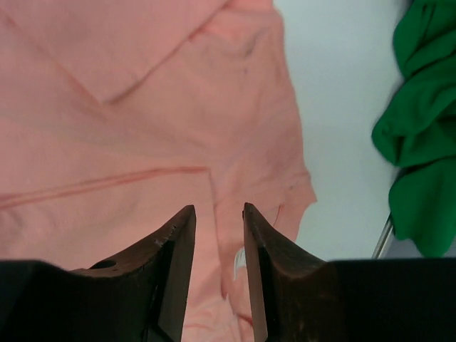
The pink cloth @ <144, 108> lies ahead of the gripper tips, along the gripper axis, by 0.08 m.
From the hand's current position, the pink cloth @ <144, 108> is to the left.
